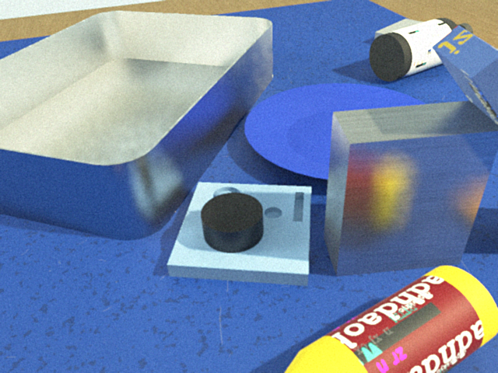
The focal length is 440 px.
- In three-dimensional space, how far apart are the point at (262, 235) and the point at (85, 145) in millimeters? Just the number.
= 265
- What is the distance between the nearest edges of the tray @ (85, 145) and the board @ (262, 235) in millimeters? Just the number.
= 10
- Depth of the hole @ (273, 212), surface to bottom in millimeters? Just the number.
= 6
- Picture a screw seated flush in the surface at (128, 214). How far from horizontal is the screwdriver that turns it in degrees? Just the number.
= 0
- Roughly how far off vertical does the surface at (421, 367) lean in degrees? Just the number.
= 33
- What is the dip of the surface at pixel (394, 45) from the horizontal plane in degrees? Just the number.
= 90
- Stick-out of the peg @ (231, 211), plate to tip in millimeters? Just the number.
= 22
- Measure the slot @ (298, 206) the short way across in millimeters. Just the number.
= 8
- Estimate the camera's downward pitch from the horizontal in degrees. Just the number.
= 36
